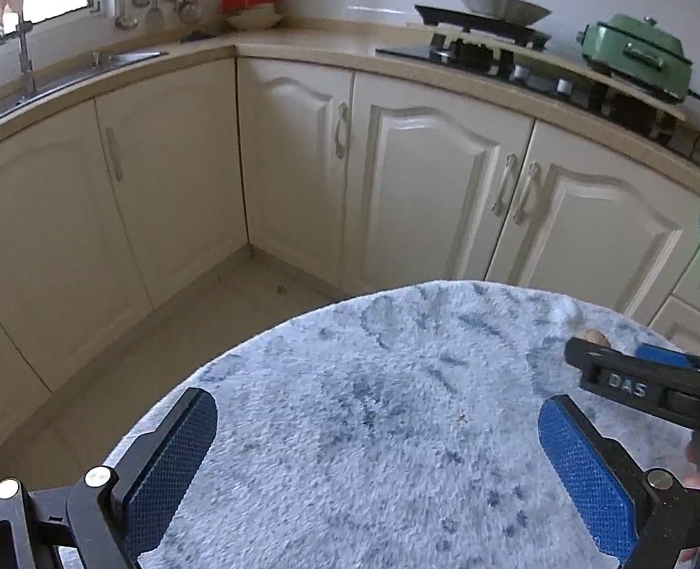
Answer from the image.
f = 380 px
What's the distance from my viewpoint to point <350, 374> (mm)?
The camera is 253 millimetres from point <350, 374>.

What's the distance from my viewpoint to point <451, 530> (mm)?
The camera is 175 millimetres from point <451, 530>.

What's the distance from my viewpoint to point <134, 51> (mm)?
The camera is 972 millimetres from point <134, 51>.

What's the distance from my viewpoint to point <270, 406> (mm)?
The camera is 231 millimetres from point <270, 406>.

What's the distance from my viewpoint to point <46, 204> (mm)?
The camera is 665 millimetres from point <46, 204>.

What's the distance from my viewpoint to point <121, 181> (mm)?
The camera is 824 millimetres from point <121, 181>.

